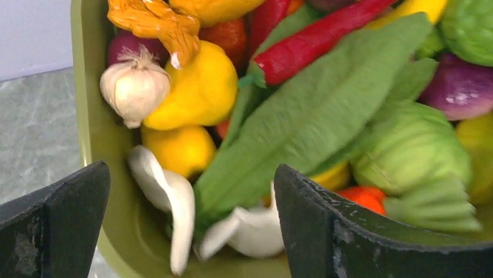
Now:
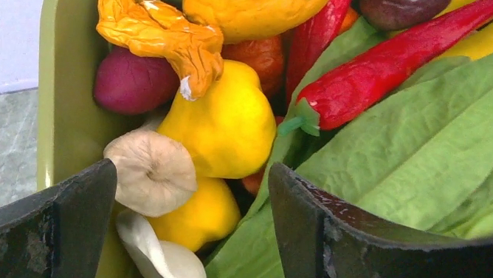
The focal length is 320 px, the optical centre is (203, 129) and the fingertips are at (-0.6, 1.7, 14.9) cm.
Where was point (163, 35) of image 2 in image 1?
[157, 22]
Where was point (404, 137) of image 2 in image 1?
[325, 85]
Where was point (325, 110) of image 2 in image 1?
[269, 69]
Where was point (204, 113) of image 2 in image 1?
[188, 78]
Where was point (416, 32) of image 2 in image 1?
[339, 13]
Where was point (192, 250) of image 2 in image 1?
[183, 175]
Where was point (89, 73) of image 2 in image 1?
[102, 50]
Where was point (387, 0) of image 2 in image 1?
out of view
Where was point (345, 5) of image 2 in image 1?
out of view
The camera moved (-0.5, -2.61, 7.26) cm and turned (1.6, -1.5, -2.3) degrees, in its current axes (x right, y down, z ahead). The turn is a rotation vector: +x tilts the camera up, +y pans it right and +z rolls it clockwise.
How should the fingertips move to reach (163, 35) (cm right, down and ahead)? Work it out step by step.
In image 1: (157, 22)
Lens distortion: small
Corrected for the turn = (157, 22) rotated by (-1.6, 1.5, 2.3) degrees = (170, 31)
Parallax in x = 170 - 163 = 7 px, too small to triangulate
Depth ≈ 16.9 cm
Right of the camera = (x - centre x) × depth / focal length = (163 - 203) × 16.9 / 320 = -2.1 cm
Down from the camera = (y - centre y) × depth / focal length = (35 - 129) × 16.9 / 320 = -5.0 cm
From the fingertips = (right, down, depth) - fingertips = (-2.1, -5.0, 16.9) - (-0.6, 1.7, 14.9) = (-1.5, -6.7, 2.0) cm
Would closing now pinch that exact spot? no
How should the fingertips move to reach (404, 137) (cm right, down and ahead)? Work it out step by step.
In image 1: (325, 85)
Lens distortion: small
Corrected for the turn = (325, 85) rotated by (-1.6, 1.5, 2.3) degrees = (336, 99)
Parallax in x = 336 - 404 = -68 px
Pixels from centre = 336 - 203 = 133 px
Depth = (focal length × move right - pixels from centre × move ahead) / parallax = (320 × (-0.5) - 133 × 7.26) / (-68) = (-160 - 965.58) / (-68) = -1125.58 / (-68) = 16.6 cm
Right of the camera ≈ 10.6 cm
Down from the camera ≈ 0.5 cm
From the fingertips = (right, down, depth) - fingertips = (10.6, 0.5, 16.6) - (-0.6, 1.7, 14.9) = (11.2, -1.2, 1.7) cm
Would closing now pinch that exact spot? no
